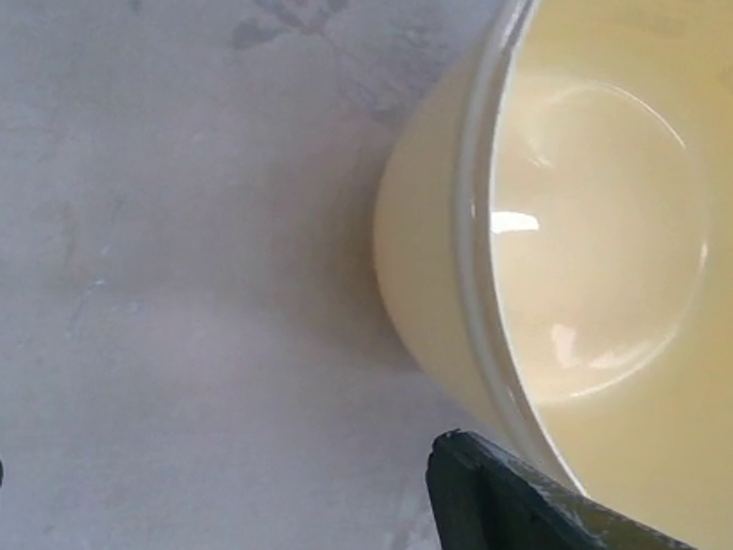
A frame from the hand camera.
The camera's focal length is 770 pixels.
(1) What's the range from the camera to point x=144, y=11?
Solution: 34.0 centimeters.
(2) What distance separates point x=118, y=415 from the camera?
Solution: 31.8 centimeters.
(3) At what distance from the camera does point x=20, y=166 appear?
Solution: 29.4 centimeters.
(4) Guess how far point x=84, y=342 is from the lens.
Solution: 30.9 centimeters.
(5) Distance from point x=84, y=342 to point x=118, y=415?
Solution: 3.6 centimeters.
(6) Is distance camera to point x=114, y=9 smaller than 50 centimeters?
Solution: Yes.
